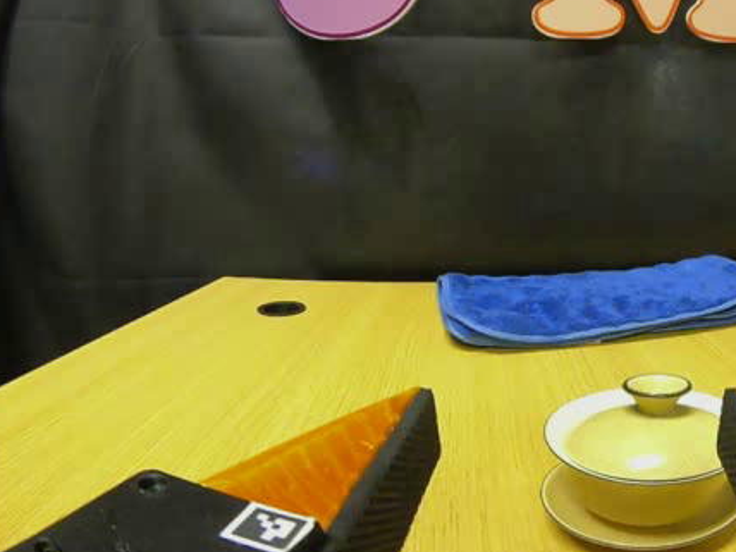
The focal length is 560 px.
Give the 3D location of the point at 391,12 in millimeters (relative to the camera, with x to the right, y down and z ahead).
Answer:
(9, -338, 574)

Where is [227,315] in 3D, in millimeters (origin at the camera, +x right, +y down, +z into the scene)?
(-154, 52, 586)

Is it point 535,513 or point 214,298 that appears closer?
point 535,513

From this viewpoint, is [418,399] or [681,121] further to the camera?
[681,121]

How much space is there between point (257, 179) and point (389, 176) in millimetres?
176

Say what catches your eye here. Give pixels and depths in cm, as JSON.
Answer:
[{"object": "cream lidded teacup", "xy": [640, 458], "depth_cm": 16.8}, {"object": "folded blue towel", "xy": [613, 300], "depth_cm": 45.1}]

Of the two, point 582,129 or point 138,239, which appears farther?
point 138,239

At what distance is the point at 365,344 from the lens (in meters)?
0.484

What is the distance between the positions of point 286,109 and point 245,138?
70 millimetres

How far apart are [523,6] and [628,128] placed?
21.0 centimetres

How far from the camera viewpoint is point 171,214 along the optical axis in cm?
72.9

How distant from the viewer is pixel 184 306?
2.029ft

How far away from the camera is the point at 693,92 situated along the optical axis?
1.730 ft

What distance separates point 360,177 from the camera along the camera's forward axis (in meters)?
0.666

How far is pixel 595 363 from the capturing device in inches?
15.24

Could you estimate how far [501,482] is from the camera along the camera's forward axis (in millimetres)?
256

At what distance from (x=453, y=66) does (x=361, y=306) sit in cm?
32.7

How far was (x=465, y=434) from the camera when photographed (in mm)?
313
